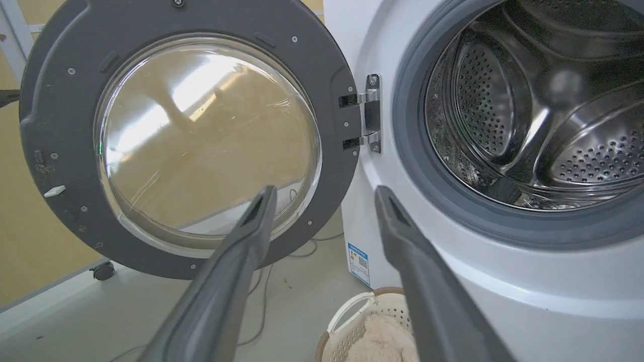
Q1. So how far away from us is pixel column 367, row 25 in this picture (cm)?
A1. Pixel column 367, row 25 sits about 38 cm away.

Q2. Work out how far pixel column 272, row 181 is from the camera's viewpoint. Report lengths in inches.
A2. 15 in, roughly.

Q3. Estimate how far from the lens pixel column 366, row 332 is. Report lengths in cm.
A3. Pixel column 366, row 332 sits about 44 cm away.

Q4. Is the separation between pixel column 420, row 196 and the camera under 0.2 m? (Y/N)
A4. N

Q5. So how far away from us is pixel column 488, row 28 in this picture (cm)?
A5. The camera is 57 cm from pixel column 488, row 28.

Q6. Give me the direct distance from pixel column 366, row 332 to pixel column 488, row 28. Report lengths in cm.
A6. I'd say 73 cm.

